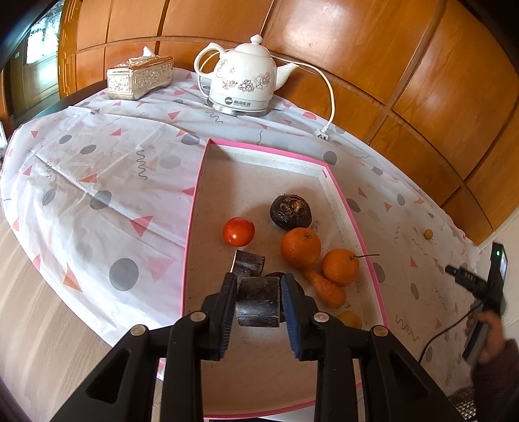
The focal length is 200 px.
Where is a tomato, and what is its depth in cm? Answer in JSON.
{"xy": [238, 230], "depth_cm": 17.9}
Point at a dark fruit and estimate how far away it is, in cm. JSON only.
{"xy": [291, 213], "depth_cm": 21.1}
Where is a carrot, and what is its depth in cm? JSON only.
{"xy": [332, 295], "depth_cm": 17.1}
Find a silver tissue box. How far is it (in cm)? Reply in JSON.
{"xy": [148, 72], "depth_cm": 32.8}
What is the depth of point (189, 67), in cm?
46.4
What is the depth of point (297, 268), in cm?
19.6
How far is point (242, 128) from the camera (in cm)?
32.7
